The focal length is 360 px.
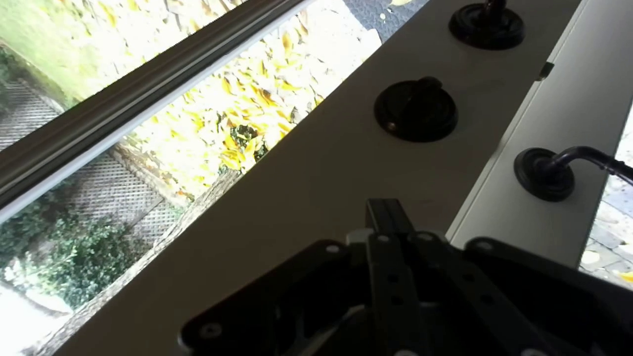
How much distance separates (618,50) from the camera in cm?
57.5

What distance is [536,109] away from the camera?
477 millimetres

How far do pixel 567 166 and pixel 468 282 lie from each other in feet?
1.35

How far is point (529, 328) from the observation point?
7.6 centimetres

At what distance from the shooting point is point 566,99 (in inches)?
19.45

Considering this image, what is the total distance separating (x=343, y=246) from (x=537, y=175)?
0.37 metres

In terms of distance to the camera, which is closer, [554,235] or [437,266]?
[437,266]

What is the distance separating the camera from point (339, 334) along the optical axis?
3.43 inches

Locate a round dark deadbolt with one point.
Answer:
(415, 111)

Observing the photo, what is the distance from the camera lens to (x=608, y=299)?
94 millimetres

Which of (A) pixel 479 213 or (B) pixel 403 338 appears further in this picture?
(A) pixel 479 213

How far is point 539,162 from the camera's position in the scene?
16.10 inches

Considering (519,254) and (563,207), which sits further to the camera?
(563,207)

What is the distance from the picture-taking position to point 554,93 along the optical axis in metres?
0.50

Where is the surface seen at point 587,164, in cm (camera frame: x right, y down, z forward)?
(32.3, -1.9, 43.7)

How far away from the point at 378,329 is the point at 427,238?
0.06 m

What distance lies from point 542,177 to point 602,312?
361mm

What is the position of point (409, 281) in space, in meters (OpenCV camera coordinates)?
(0.024, 0.027, 0.096)
